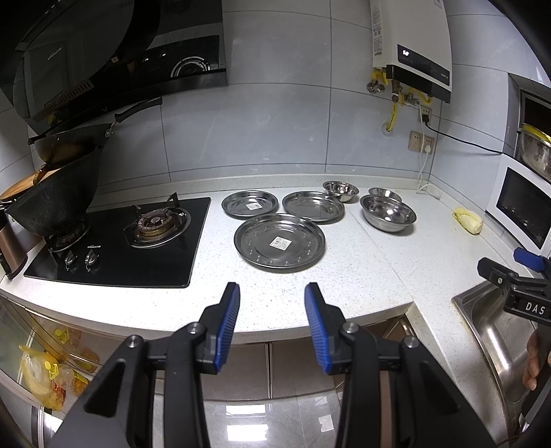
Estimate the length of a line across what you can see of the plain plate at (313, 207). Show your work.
Physical size ≈ 19.5 cm
Edges: (285, 195), (344, 216)
Size in the image = √((344 − 285)² + (216 − 195)²) = 63 px
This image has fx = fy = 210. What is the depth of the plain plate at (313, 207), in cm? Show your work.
Distance from the camera = focal length × physical size / size in the image = 210 × 19.5 / 63 = 65.0 cm
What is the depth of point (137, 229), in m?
0.524
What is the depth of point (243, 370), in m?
0.474
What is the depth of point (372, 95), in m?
0.610
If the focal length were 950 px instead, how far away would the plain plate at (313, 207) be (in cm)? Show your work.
Distance from the camera = focal length × physical size / size in the image = 950 × 19.5 / 63 = 294.0 cm
